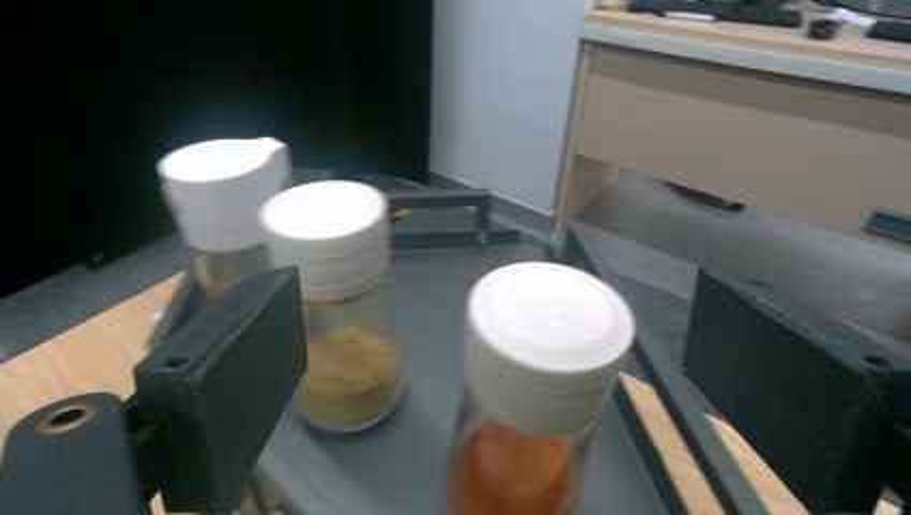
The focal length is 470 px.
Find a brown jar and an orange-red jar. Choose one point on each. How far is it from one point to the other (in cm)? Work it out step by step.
Brown jar: at (224, 211), depth: about 26.2 cm
Orange-red jar: at (531, 395), depth: about 14.3 cm
Gap in the image plane: about 16.8 cm
Depth gap = 26.2 - 14.3 = 11.9 cm
Total distance = sqrt(gap in the image plane^2 + depth gap^2) = sqrt(16.8^2 + 11.9^2) = 20.6 cm
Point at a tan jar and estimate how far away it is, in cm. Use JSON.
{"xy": [334, 307], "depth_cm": 21.8}
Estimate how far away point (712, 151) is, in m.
1.34
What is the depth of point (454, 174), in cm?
202.0
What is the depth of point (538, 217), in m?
1.86
